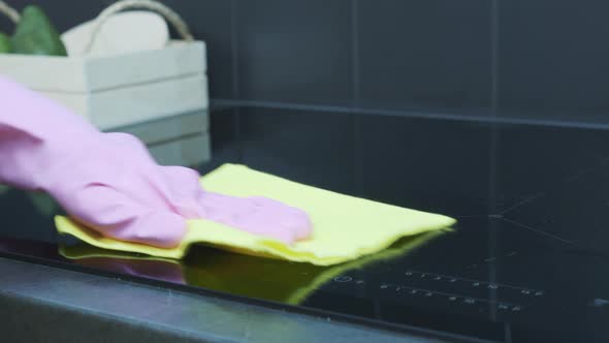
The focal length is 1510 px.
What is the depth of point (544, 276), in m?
1.143
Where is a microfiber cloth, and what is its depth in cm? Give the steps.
Location: (322, 208)
Opposite edges: (56, 223), (452, 220)
Size in the image = sqrt((452 - 56)^2 + (223 - 220)^2) = 396 px
Physical size: about 33.0 cm
Distance = focal length * physical size / size in the image = 1510 * 33.0 / 396 = 125.8 cm
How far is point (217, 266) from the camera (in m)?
1.183
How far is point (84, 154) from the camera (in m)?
1.236
